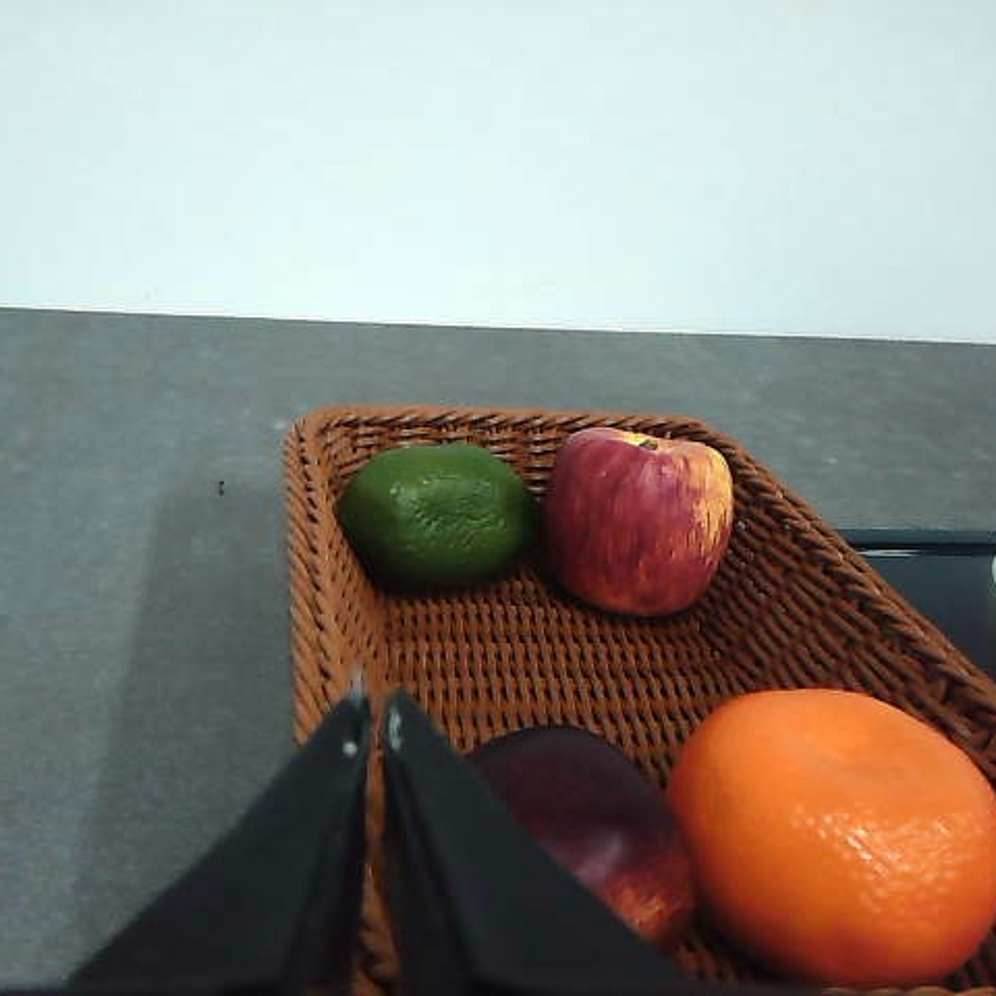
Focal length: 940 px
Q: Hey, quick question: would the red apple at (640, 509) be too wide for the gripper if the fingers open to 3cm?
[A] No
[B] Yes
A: [B]
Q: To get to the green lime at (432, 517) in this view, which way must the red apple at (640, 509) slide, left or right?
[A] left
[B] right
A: [A]
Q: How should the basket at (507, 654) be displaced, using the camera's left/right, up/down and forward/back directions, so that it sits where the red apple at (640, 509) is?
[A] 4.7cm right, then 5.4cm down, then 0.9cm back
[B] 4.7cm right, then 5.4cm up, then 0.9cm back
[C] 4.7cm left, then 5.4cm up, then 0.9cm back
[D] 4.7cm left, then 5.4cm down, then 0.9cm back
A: [B]
